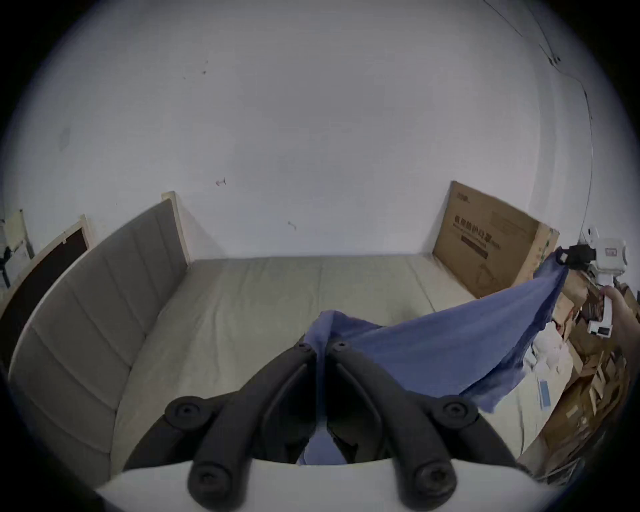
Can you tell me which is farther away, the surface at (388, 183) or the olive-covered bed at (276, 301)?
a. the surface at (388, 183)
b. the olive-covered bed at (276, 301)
a
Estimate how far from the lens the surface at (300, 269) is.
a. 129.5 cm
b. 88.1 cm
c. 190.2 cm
b
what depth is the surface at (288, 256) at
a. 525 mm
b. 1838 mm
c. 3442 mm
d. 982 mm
d
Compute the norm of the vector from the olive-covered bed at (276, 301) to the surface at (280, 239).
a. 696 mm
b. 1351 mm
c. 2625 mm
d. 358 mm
d
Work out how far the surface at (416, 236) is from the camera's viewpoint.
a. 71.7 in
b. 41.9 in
b
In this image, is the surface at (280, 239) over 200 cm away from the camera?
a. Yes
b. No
b
